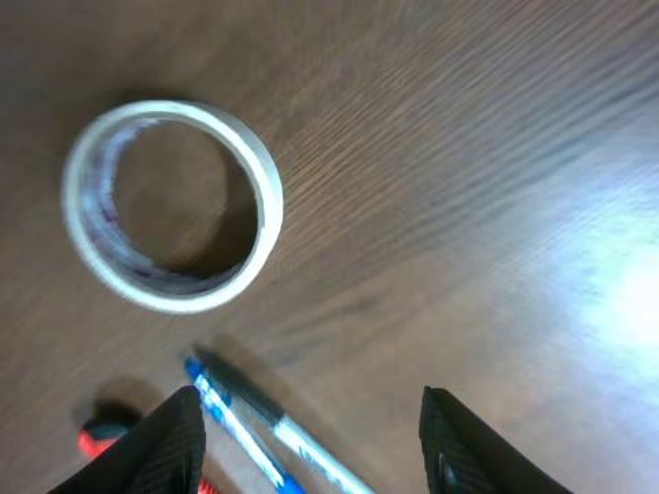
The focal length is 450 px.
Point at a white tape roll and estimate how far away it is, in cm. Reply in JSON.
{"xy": [170, 292], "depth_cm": 20.5}
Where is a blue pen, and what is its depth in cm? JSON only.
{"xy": [216, 405], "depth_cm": 23.7}
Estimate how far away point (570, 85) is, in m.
0.183
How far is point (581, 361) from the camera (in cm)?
22.1
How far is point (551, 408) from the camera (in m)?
0.230
